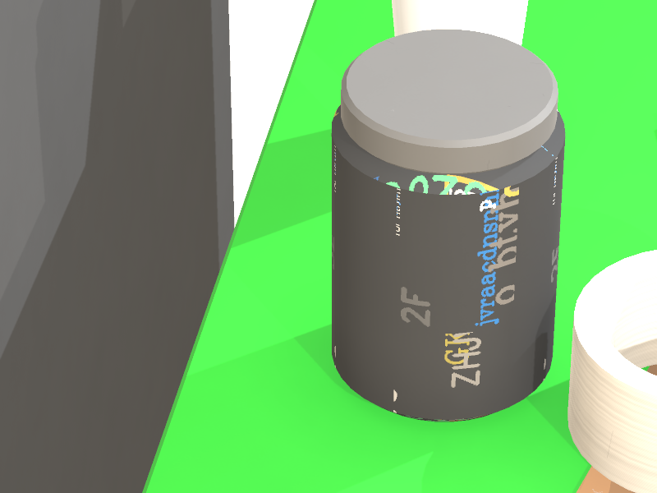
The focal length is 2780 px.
**How long is the jar at pixel (445, 223) physically? Use a full sentence.**
Taking its longest dimension, the jar at pixel (445, 223) measures about 14.8 cm.

**depth of the jar at pixel (445, 223)
Use a full sentence.**
In camera coordinates, the jar at pixel (445, 223) has a depth of 100.4 cm.

**need width of the jar at pixel (445, 223)
Use a full sentence.**
For the jar at pixel (445, 223), the width is 8.5 cm.

